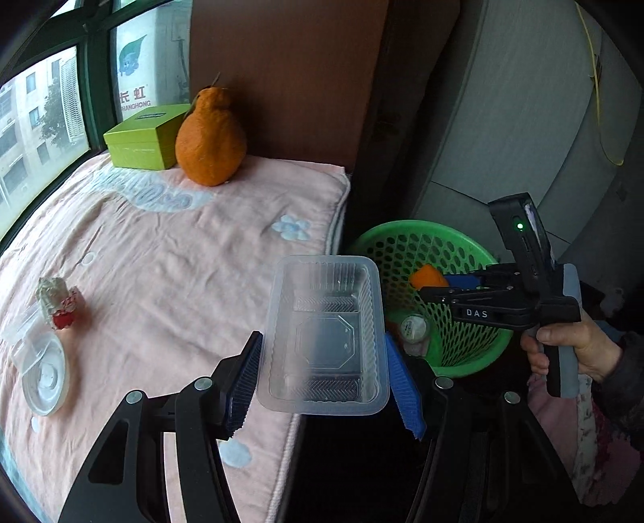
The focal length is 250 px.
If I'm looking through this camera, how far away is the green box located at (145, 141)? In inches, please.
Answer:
Approximately 12 in.
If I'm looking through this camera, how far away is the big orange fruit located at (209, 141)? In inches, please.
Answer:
Approximately 10 in.
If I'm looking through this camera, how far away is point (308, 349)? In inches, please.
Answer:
Approximately 5 in.
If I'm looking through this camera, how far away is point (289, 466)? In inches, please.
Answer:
Approximately 5 in.
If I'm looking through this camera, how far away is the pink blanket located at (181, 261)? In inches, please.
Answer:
Approximately 9 in.
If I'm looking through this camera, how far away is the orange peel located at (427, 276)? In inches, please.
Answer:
Approximately 11 in.
